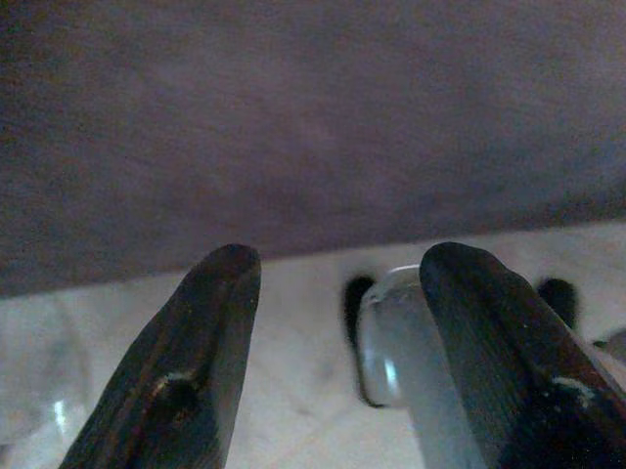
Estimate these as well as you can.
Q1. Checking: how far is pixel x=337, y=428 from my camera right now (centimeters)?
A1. 65.7

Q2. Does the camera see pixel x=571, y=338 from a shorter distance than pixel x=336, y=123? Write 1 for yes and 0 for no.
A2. 1

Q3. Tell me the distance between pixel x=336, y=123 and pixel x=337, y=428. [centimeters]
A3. 60.4

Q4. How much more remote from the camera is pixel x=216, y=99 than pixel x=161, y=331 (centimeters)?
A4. 11.9

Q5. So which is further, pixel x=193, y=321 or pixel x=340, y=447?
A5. pixel x=340, y=447

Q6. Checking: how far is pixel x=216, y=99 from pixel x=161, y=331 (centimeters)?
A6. 14.4

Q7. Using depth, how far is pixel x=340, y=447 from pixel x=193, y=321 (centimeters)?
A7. 68.8

